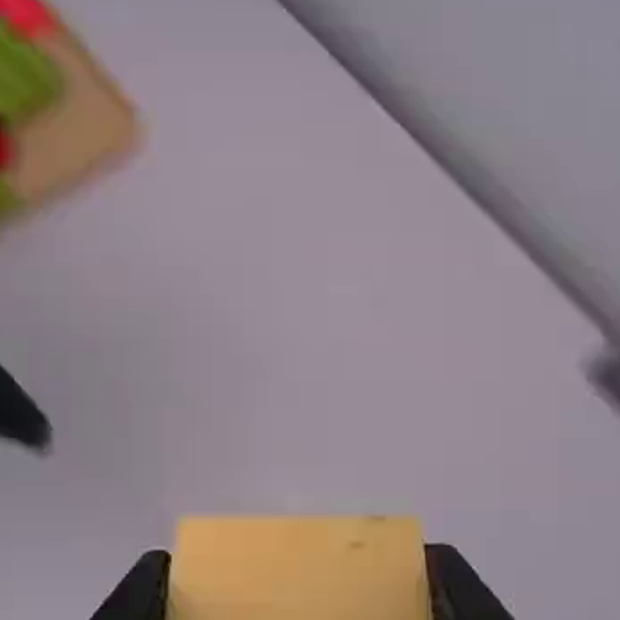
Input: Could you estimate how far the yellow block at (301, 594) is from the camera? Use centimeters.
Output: 8.5 centimetres.
